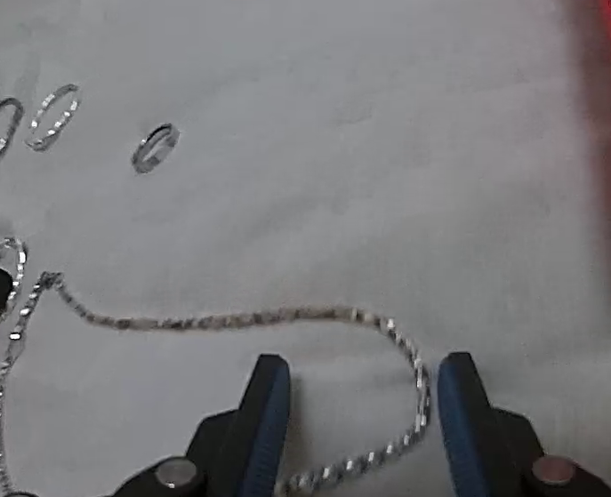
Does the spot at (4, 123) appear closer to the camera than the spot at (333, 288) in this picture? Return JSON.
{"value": false}
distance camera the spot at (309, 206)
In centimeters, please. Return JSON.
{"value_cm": 14.5}
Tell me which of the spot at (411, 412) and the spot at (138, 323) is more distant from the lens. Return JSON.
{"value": "spot at (138, 323)"}
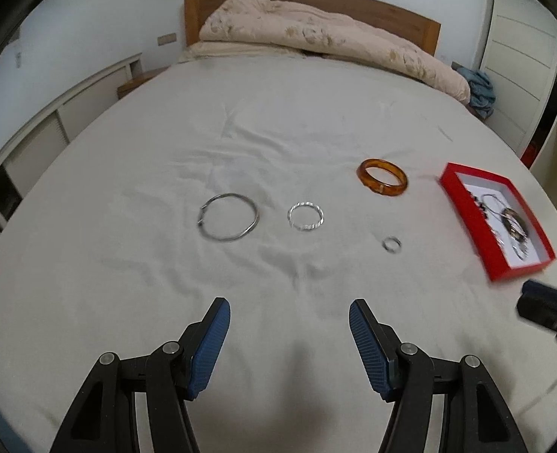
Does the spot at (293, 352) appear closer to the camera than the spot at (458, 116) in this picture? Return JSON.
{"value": true}
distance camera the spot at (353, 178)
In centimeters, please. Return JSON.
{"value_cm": 30.3}
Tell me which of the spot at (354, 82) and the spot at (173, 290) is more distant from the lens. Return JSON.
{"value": "spot at (354, 82)"}
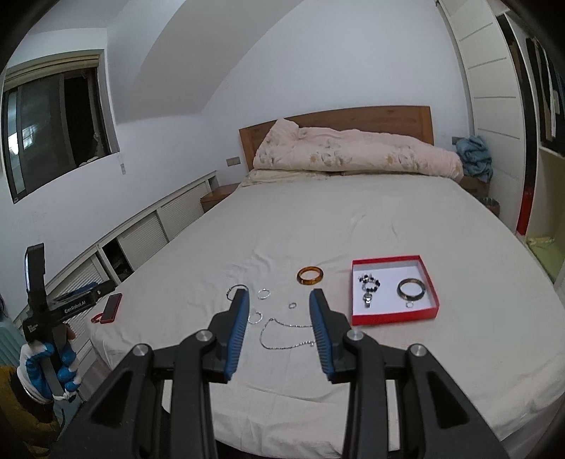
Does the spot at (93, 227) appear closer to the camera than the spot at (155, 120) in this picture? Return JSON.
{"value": true}
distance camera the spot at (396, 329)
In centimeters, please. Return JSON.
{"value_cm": 38.8}
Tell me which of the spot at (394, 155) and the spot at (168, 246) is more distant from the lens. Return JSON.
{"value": "spot at (394, 155)"}
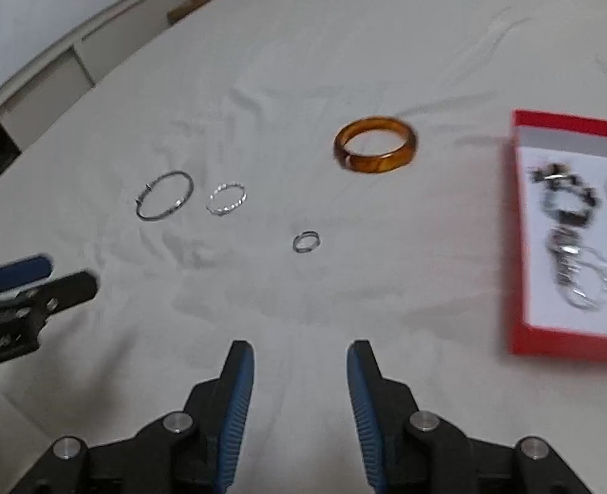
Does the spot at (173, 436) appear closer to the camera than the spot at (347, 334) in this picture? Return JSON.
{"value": true}
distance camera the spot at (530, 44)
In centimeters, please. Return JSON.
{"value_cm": 41.4}
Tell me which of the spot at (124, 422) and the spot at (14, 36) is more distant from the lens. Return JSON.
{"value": "spot at (14, 36)"}
